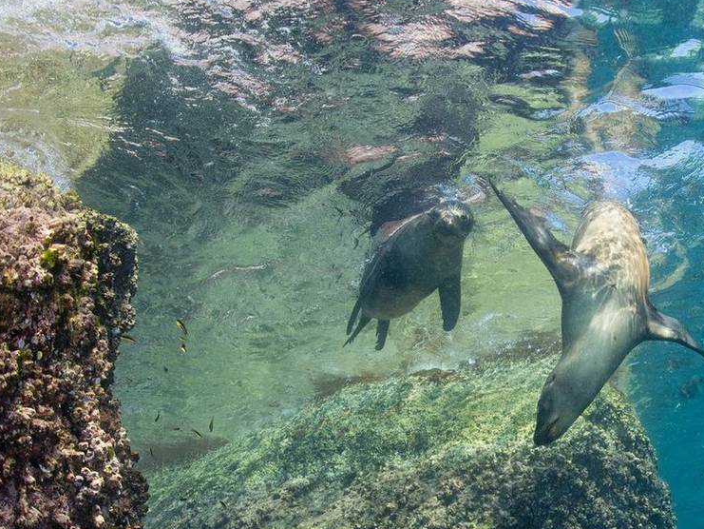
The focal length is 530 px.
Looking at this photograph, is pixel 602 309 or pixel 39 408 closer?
pixel 39 408

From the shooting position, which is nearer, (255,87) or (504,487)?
(504,487)

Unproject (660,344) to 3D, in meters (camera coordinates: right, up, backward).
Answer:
(12.89, -3.36, -22.78)

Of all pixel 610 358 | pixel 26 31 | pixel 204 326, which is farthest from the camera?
pixel 204 326

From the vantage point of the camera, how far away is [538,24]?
799 cm

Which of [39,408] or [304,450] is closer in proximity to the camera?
[39,408]

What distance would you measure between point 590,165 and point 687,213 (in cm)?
433

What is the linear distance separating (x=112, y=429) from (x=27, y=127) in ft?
27.3

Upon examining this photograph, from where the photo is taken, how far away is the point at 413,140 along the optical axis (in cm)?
1012

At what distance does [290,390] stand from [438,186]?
46.8ft

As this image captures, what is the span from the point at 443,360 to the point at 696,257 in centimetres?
888

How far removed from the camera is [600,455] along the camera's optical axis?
26.1 ft

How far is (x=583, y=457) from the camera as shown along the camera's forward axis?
7831 millimetres

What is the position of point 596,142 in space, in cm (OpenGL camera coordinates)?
(488, 245, -1084)

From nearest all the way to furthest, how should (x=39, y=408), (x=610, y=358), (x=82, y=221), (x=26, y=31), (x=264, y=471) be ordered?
(x=39, y=408), (x=82, y=221), (x=610, y=358), (x=26, y=31), (x=264, y=471)

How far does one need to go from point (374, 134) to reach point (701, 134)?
6795mm

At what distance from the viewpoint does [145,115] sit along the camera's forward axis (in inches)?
358

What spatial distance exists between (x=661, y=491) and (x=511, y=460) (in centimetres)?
291

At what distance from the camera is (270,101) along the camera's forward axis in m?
8.91

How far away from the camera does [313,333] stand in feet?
59.4

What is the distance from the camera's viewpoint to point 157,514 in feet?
36.5

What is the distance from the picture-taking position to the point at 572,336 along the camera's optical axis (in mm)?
6617

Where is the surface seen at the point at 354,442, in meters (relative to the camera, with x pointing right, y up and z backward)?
(0.05, -3.45, -10.28)
